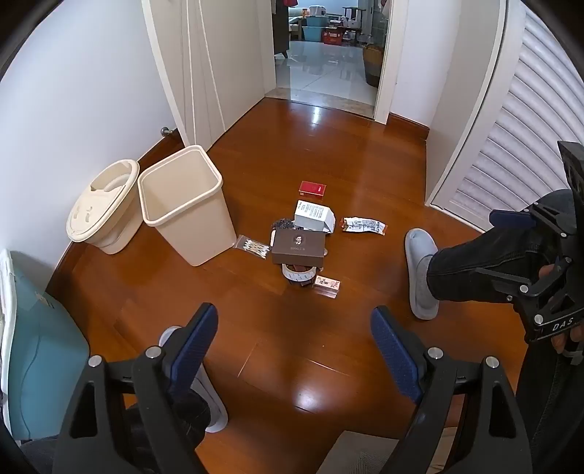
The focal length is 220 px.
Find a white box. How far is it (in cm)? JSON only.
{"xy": [313, 216], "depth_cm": 59.5}
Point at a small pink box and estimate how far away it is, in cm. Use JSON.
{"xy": [327, 283], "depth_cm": 58.3}
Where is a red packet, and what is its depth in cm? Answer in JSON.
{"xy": [312, 189], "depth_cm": 77.3}
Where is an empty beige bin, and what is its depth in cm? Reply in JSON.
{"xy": [186, 207], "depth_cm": 45.0}
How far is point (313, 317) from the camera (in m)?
0.564
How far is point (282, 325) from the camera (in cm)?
55.6
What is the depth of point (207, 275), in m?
0.635
